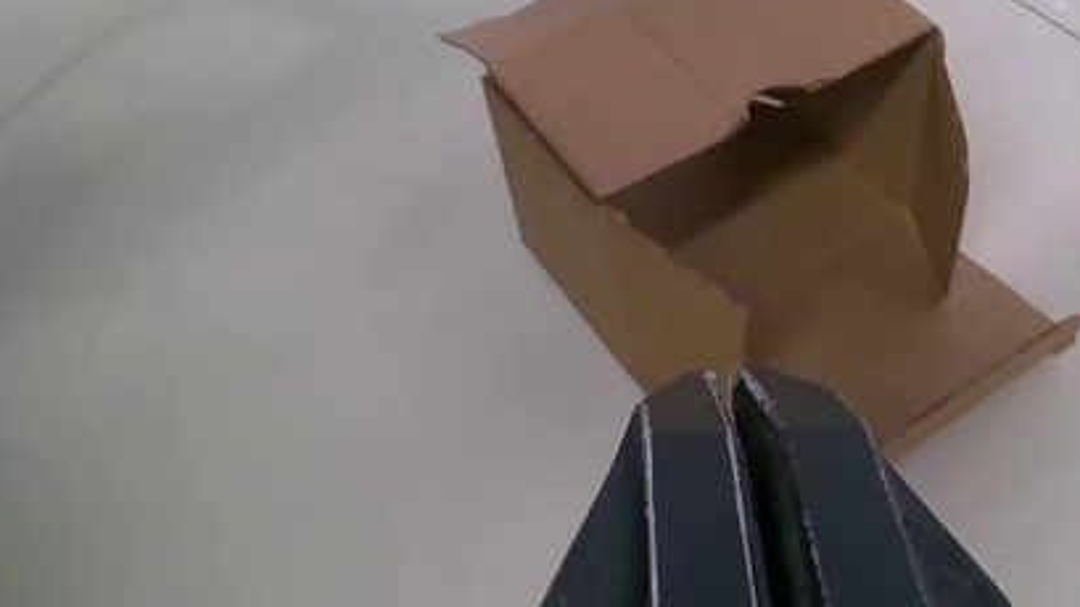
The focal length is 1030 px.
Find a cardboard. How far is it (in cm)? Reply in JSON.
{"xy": [724, 114], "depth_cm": 23.9}
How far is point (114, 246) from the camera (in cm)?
33.8
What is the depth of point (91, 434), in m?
0.297
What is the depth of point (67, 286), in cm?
33.0
